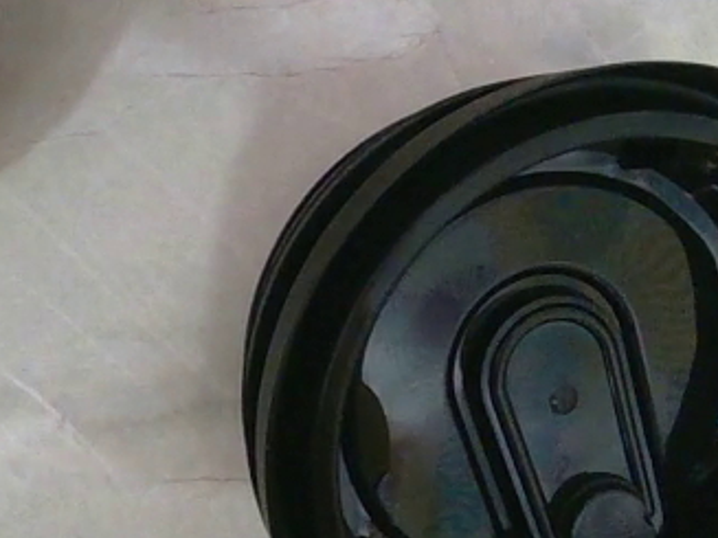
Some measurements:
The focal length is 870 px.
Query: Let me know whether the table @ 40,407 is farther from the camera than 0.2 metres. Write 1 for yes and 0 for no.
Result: 0
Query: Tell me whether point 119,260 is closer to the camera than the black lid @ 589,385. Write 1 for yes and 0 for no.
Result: 0
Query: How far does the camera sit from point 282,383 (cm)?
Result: approx. 9.5 centimetres
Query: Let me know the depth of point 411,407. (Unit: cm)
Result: approx. 12.0 centimetres
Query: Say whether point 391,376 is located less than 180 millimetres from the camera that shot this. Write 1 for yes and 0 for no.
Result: 1
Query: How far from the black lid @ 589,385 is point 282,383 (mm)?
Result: approx. 50 millimetres
